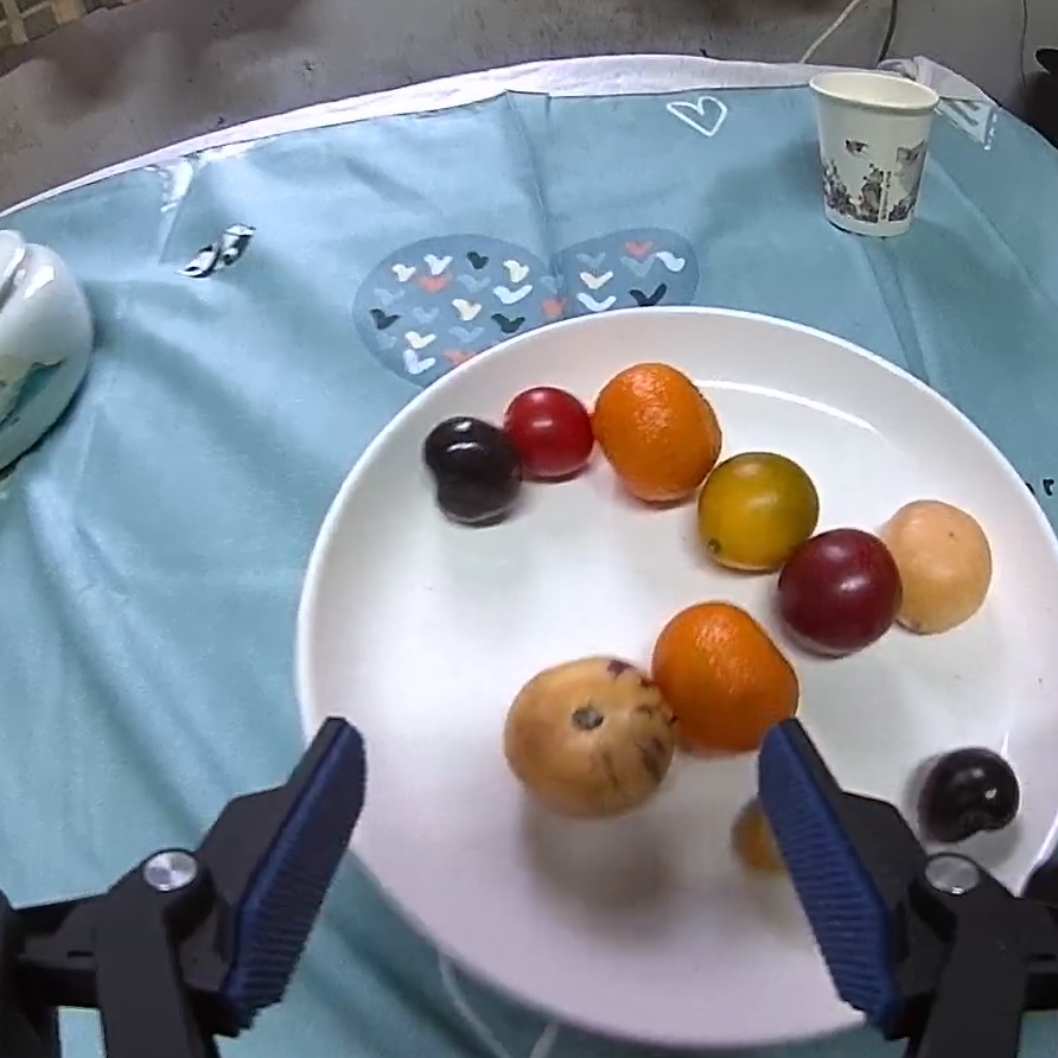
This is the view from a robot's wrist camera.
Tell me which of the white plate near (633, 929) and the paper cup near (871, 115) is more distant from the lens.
the paper cup
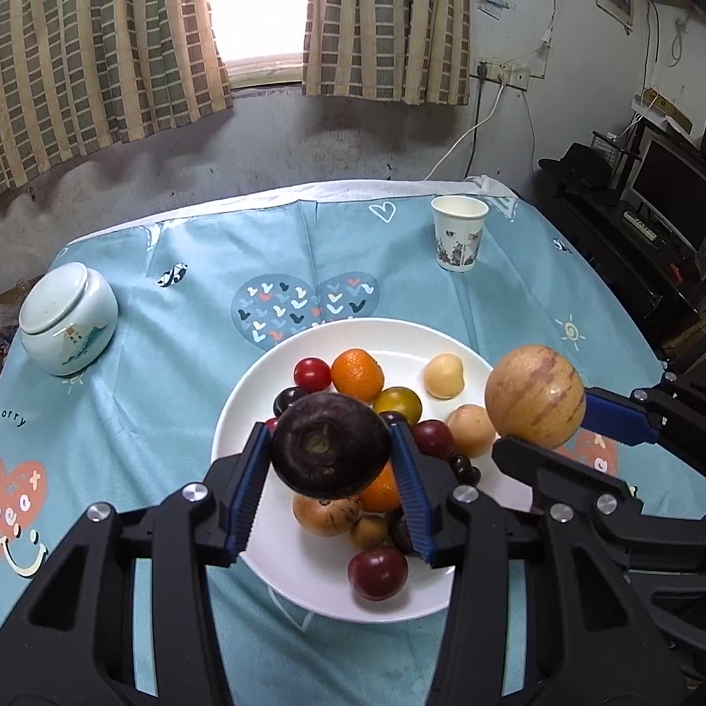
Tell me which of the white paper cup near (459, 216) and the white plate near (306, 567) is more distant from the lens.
the white paper cup
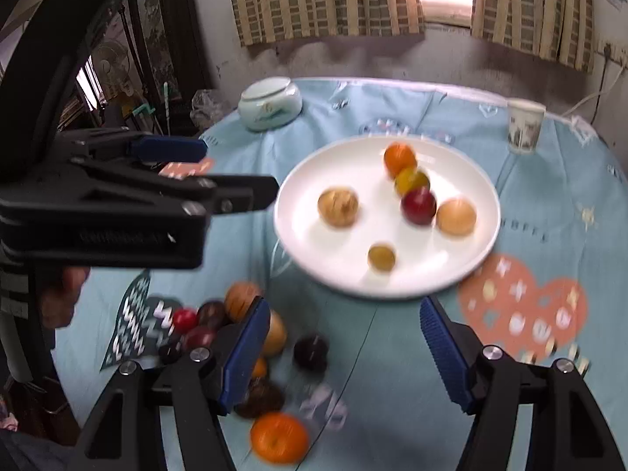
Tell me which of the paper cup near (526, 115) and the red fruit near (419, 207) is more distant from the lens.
the paper cup
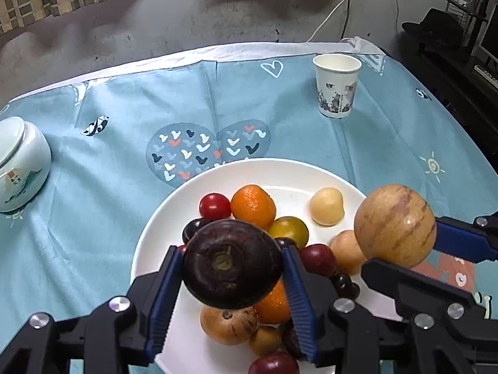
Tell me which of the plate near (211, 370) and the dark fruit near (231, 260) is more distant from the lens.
the plate
